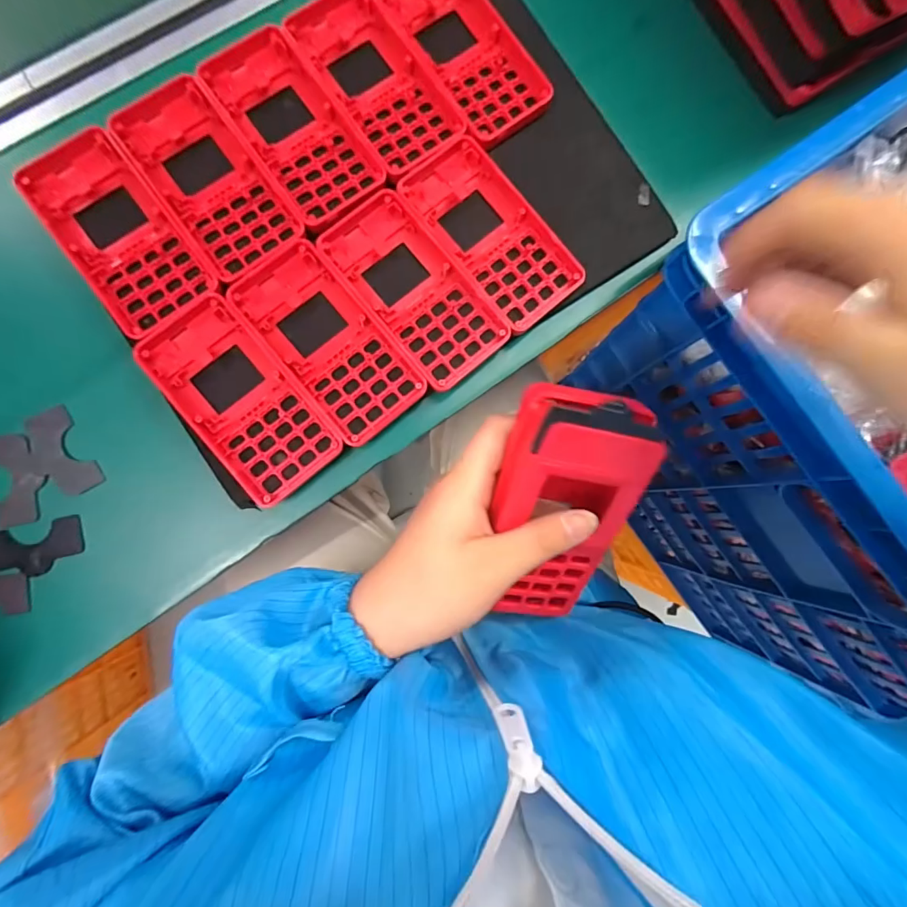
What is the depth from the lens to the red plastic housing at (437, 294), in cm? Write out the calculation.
Edges: (349, 213), (475, 369)
True size across the view ≈ 12.8 cm
Size in the image = sqrt((475 - 349)^2 + (369 - 213)^2) = 201 px
Focal length ≈ 440 px
Depth = focal length * true size / size in the image = 440 * 12.8 / 201 = 28.0 cm
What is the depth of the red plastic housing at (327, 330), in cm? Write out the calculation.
Edges: (264, 263), (393, 421)
True size across the view ≈ 12.7 cm
Size in the image = sqrt((393 - 264)^2 + (421 - 263)^2) = 204 px
Depth = focal length * true size / size in the image = 440 * 12.7 / 204 = 27.4 cm
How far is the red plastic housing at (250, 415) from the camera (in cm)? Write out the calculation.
Edges: (173, 320), (307, 481)
True size across the view ≈ 12.7 cm
Size in the image = sqrt((307 - 173)^2 + (481 - 320)^2) = 209 px
Depth = focal length * true size / size in the image = 440 * 12.7 / 209 = 26.7 cm
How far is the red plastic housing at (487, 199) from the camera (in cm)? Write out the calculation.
Edges: (431, 158), (554, 308)
True size across the view ≈ 12.7 cm
Size in the image = sqrt((554 - 431)^2 + (308 - 158)^2) = 194 px
Depth = focal length * true size / size in the image = 440 * 12.7 / 194 = 28.8 cm
